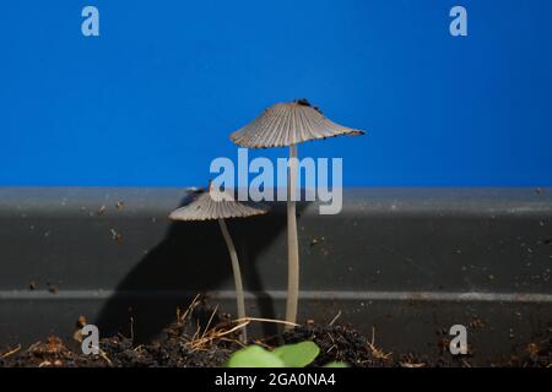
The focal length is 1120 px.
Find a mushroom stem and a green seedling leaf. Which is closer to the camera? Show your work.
Mushroom stem: at (293, 243), depth ≈ 33.4 cm
Green seedling leaf: at (254, 358), depth ≈ 26.8 cm
Compare the depths: 26.8 < 33.4
Answer: green seedling leaf
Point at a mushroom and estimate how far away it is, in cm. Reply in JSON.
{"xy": [290, 136], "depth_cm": 31.8}
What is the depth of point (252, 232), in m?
0.345
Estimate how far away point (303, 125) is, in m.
0.322
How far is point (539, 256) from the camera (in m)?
0.338
